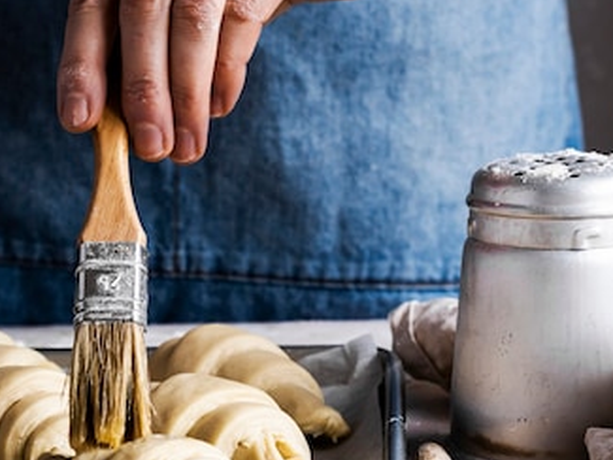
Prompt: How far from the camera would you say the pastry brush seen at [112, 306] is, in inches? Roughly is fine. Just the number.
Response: 40

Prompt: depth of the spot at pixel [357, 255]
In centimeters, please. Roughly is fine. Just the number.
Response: 144

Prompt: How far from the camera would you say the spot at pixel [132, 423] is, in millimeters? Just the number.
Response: 1035

